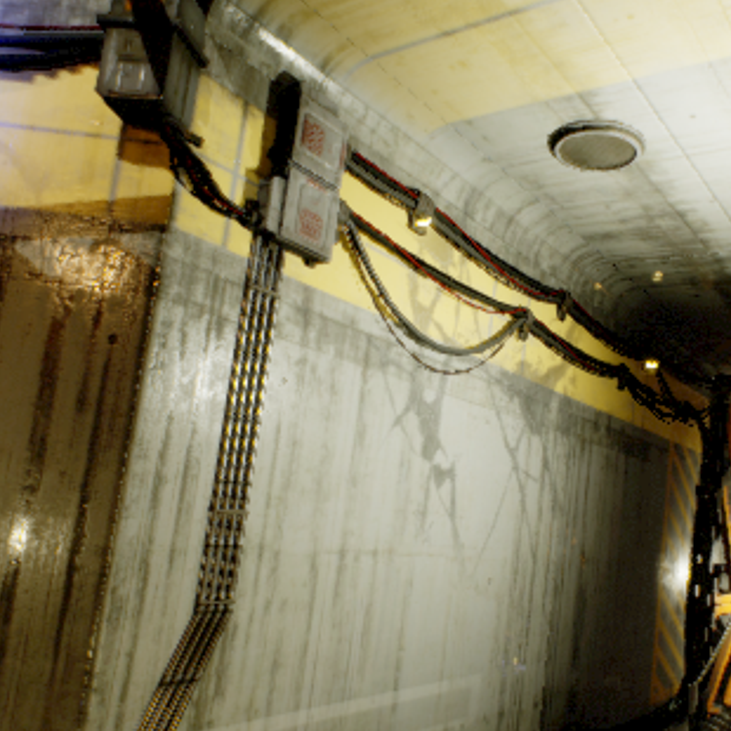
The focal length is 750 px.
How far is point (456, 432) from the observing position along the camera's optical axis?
7.59 m

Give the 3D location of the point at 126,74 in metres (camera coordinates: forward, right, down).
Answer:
(5.06, -1.43, -1.78)

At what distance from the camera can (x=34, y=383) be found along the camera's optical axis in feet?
16.8

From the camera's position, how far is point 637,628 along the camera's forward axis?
11.2m

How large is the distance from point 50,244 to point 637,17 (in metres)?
4.16

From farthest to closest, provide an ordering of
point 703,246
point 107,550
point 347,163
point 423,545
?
point 703,246, point 423,545, point 347,163, point 107,550

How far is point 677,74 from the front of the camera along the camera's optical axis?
5.53m

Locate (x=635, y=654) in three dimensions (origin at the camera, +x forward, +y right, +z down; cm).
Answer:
(1113, 427, 456)

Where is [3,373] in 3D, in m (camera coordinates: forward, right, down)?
(5.15, -2.24, 0.08)

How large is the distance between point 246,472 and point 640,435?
773 centimetres

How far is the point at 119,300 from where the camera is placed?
5.16 m

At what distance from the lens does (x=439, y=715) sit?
729cm

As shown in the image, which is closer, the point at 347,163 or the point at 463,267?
the point at 347,163

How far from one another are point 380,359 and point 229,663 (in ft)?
9.09

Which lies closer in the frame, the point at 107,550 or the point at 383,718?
the point at 107,550

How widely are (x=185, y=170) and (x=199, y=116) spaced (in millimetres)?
406

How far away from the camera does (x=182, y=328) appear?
527 centimetres

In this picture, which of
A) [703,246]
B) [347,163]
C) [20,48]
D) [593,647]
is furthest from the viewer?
[593,647]

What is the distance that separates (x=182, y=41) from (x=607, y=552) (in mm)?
8422

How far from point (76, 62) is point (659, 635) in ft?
37.6

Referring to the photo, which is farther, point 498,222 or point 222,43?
point 498,222

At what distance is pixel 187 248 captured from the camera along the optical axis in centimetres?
531

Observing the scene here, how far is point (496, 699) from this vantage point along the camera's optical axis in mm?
8081
